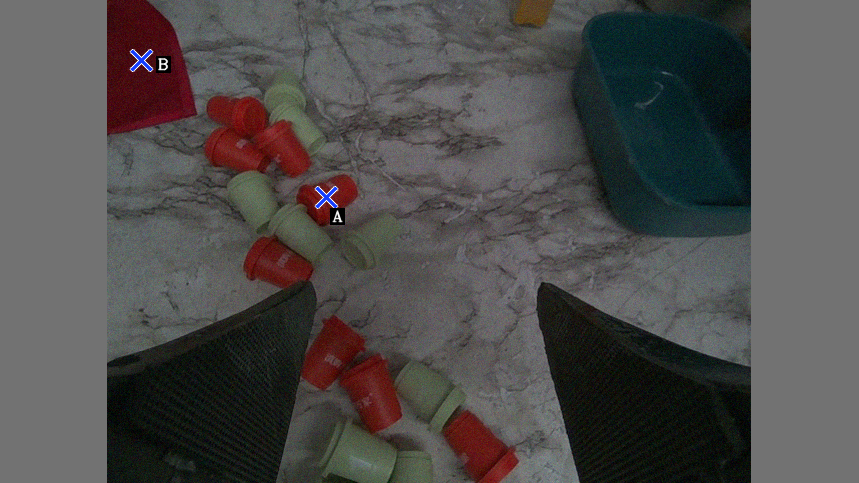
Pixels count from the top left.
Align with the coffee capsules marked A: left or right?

Hmm, left.

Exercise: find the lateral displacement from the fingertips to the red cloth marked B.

27.0 cm left or so.

